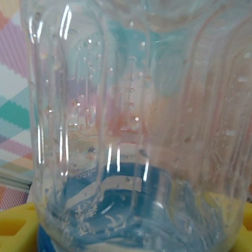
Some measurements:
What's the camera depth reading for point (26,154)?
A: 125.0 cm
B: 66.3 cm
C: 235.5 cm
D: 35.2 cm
B: 66.3 cm
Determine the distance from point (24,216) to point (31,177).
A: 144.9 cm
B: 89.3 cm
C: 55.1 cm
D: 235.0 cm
B: 89.3 cm
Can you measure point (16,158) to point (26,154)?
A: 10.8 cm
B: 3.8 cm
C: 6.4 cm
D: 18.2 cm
C: 6.4 cm
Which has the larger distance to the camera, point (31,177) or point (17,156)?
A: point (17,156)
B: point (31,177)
B: point (31,177)
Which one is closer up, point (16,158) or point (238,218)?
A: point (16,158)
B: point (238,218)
B: point (238,218)
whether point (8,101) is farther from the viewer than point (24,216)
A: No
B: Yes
B: Yes
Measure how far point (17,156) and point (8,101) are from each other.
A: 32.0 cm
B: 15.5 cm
A: 32.0 cm
